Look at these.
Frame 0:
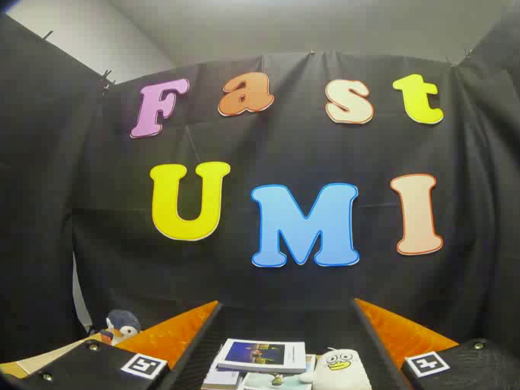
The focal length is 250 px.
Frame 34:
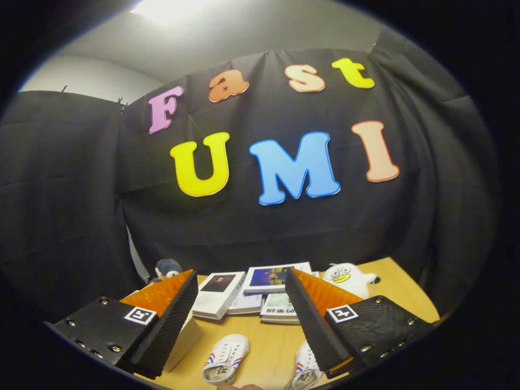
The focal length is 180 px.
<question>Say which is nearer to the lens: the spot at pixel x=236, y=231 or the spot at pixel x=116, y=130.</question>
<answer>The spot at pixel x=236, y=231</answer>
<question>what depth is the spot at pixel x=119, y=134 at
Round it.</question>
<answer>1.03 m</answer>
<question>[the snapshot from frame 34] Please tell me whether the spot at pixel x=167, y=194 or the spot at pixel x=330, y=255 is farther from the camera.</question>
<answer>The spot at pixel x=167, y=194</answer>
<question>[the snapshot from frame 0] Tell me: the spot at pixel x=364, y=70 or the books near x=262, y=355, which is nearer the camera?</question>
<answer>The books near x=262, y=355</answer>
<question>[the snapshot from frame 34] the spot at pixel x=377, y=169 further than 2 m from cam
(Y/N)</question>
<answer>N</answer>
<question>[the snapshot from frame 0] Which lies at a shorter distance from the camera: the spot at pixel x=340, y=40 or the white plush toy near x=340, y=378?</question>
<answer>The white plush toy near x=340, y=378</answer>
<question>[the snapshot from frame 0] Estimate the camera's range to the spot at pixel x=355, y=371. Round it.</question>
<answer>0.37 m</answer>
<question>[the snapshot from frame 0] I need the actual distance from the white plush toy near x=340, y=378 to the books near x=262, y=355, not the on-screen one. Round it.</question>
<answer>0.24 m</answer>
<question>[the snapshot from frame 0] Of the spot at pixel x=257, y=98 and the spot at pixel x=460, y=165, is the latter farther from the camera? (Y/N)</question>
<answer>N</answer>
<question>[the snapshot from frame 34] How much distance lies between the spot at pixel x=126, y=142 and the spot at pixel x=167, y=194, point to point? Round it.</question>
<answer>0.66 m</answer>
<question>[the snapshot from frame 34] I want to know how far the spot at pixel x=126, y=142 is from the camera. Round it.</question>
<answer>1.02 m</answer>
